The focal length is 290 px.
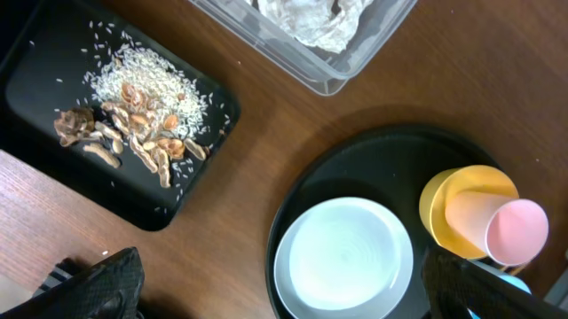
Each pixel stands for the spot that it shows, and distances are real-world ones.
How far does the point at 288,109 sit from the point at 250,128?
0.178ft

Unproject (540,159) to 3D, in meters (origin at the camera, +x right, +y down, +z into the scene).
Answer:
(0.370, -0.002, 0.413)

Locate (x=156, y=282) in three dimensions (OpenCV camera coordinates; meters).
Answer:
(-0.166, 0.158, 0.371)

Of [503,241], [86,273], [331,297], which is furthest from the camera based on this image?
[331,297]

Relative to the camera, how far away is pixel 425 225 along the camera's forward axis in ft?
1.22

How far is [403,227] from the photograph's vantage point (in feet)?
1.23

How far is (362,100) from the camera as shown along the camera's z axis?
0.38 m

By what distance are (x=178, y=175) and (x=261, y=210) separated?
113 mm

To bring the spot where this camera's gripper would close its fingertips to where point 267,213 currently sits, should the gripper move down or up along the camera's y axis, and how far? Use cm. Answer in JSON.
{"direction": "down", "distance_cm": 3.5}

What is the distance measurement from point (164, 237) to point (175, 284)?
0.07m

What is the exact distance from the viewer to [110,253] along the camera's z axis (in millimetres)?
360

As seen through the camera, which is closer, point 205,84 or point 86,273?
point 86,273

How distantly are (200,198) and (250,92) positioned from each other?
0.15m

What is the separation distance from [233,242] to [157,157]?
0.472 ft

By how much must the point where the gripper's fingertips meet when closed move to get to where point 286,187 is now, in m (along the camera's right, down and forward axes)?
(0.002, 0.002, 0.281)

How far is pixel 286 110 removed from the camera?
367mm

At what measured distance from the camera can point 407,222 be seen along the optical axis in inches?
15.68

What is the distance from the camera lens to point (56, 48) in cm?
32.8

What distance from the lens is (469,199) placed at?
35.6cm

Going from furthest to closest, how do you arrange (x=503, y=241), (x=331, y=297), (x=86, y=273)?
1. (x=331, y=297)
2. (x=503, y=241)
3. (x=86, y=273)

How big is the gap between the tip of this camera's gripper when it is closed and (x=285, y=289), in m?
0.31

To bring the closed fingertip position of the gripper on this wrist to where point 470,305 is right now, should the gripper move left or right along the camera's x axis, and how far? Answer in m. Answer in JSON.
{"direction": "right", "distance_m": 0.049}

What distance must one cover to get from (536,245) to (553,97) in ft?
0.74

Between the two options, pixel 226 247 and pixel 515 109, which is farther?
pixel 515 109

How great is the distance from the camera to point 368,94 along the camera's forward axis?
14.82 inches

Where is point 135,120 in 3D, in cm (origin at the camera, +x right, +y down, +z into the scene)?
(-17.7, -4.7, 33.9)

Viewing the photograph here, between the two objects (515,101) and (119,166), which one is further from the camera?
(515,101)
